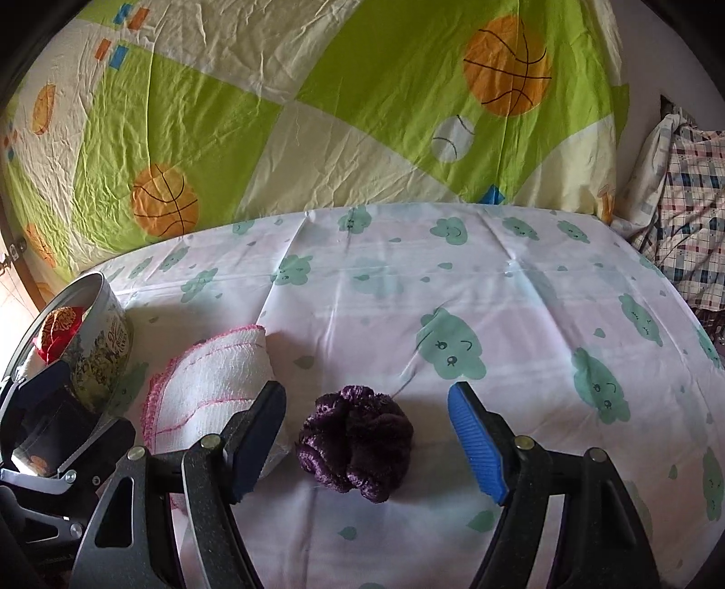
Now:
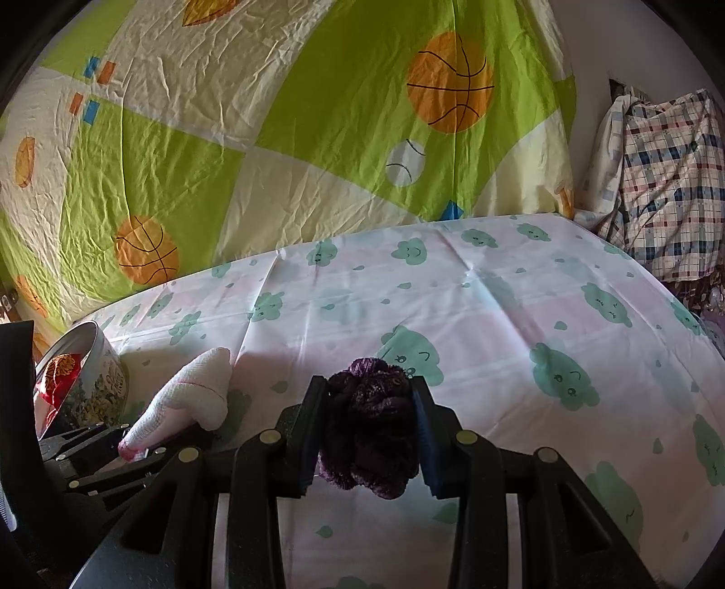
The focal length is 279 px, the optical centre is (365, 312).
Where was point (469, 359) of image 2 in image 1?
[512, 355]
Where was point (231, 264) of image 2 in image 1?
[254, 221]
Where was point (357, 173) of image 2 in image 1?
[401, 142]
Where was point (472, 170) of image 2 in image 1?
[519, 158]
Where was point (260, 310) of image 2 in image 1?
[285, 273]
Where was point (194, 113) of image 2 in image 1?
[232, 61]
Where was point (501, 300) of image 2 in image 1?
[544, 296]
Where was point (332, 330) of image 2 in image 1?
[366, 304]
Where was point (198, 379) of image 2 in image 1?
moved
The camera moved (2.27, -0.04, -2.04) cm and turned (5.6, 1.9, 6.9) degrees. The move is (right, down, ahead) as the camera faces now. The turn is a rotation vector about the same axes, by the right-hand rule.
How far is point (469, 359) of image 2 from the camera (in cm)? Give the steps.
Same point in image 1: (512, 355)
Lens distortion: too large to triangulate
Estimated depth ≈ 18.8 cm
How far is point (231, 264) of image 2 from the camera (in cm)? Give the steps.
Same point in image 1: (254, 221)
Lens distortion: too large to triangulate
Estimated depth ≈ 40.9 cm
